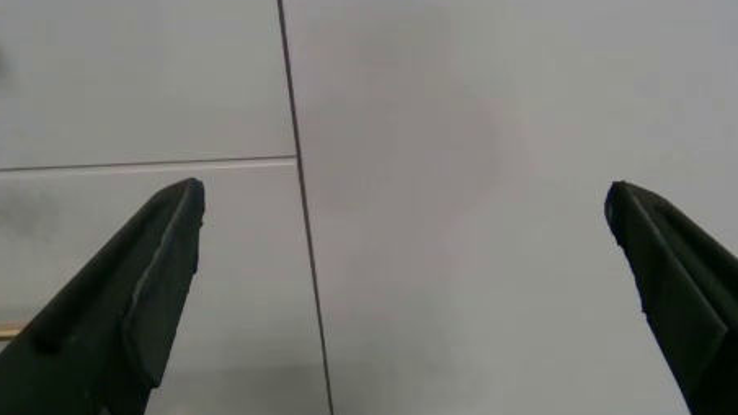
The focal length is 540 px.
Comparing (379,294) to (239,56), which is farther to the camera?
(379,294)

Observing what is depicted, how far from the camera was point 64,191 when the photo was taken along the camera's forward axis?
31.7cm

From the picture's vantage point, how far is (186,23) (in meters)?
0.249

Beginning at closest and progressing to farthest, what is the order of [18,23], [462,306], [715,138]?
[18,23], [715,138], [462,306]

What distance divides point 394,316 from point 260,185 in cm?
18.4

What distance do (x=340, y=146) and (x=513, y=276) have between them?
19.5cm

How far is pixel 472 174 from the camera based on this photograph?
339 mm

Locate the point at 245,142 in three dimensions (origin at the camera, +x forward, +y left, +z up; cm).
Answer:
(30.4, 7.0, 3.7)

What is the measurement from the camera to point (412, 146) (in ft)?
1.041

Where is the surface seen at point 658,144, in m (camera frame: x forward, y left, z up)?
(0.334, -0.181, 0.039)

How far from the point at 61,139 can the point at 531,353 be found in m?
0.438

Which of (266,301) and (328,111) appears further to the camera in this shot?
(266,301)

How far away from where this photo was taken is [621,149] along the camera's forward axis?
0.335 m

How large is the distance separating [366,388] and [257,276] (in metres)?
0.217

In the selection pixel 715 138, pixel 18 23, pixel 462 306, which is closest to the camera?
pixel 18 23

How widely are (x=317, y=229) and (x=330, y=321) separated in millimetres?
118

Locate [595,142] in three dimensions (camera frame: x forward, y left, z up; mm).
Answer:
(328, -138, 40)

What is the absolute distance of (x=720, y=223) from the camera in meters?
0.395

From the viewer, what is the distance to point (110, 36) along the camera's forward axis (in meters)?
0.250

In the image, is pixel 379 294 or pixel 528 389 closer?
pixel 379 294

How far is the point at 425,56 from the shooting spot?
0.900ft

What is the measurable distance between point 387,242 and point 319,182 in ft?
0.253

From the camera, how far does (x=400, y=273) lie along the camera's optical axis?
0.409 metres
